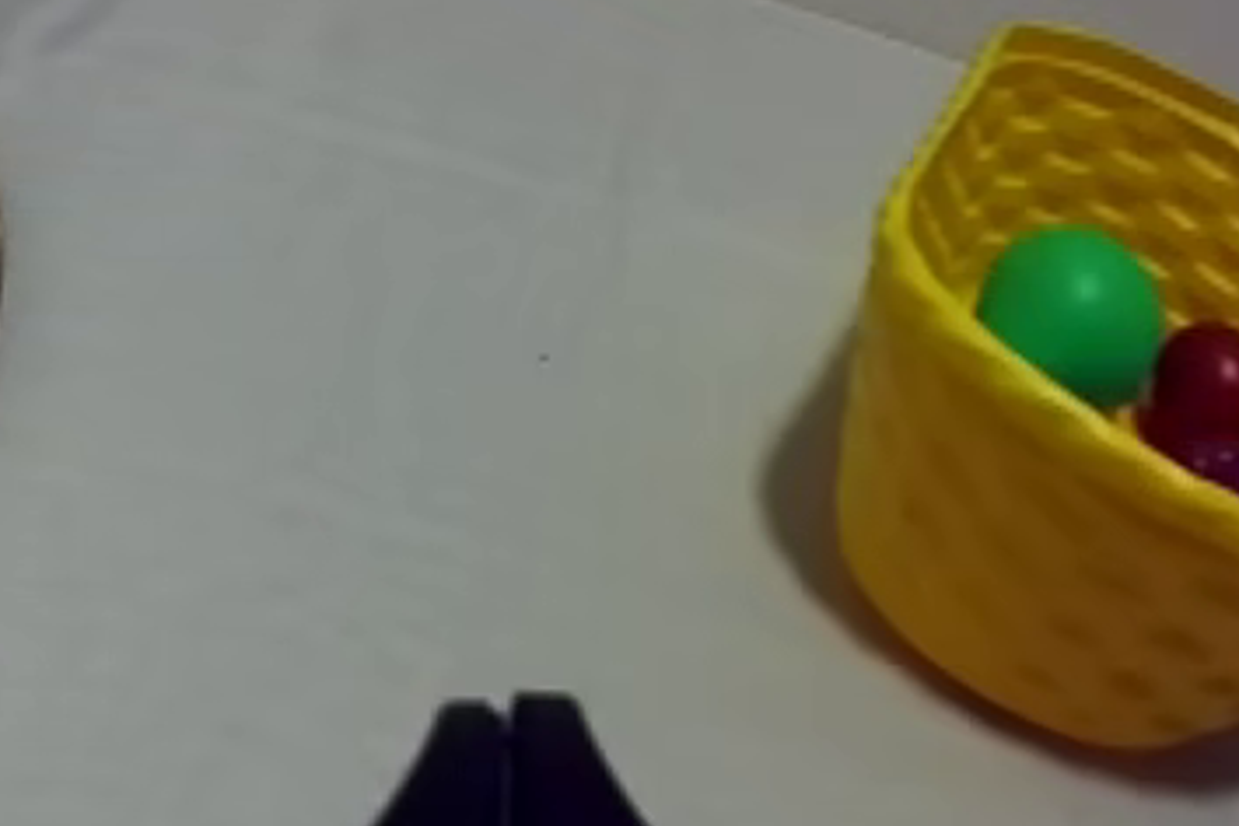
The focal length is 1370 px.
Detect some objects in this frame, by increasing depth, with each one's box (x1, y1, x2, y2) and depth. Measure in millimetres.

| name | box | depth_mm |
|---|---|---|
| green ball | [976, 228, 1166, 410] | 400 |
| red ball | [1134, 402, 1228, 472] | 424 |

